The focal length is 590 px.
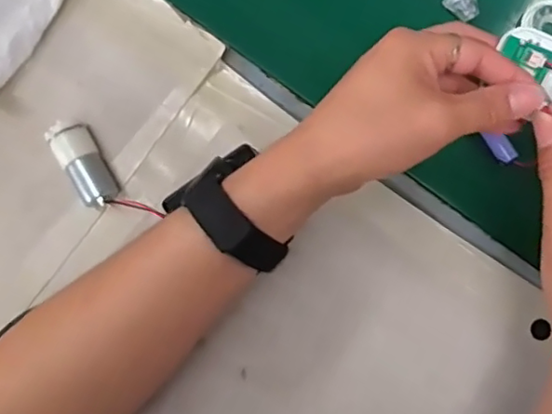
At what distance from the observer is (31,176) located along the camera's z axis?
41.5 cm

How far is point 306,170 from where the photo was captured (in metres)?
0.303

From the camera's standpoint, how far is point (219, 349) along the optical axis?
40.5 centimetres

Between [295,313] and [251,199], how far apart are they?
0.432 feet

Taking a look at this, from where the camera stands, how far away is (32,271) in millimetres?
407

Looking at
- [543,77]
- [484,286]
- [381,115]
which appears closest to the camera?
[381,115]

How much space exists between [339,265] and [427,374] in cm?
9.2

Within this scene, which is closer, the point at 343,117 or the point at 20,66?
the point at 343,117

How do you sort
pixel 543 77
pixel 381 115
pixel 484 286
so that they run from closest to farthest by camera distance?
pixel 381 115 → pixel 543 77 → pixel 484 286

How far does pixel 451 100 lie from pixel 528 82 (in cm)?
5.1

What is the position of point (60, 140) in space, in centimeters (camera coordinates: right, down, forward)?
(-14.4, -4.5, 39.2)

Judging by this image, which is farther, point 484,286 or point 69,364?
point 484,286

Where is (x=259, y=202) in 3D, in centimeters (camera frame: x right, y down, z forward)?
(-0.9, -0.4, 30.7)

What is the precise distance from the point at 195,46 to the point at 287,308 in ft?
0.635

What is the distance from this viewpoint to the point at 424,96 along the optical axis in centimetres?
29.3

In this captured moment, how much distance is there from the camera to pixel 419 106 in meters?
0.292

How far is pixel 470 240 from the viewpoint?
41.3 centimetres

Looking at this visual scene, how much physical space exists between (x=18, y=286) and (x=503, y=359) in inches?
12.86

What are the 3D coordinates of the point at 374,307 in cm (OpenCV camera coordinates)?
(6.8, 6.7, 41.4)

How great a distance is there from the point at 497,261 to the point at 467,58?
0.158 meters

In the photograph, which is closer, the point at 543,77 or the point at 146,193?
the point at 543,77

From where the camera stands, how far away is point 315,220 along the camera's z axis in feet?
1.353

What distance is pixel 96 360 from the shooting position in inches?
12.49
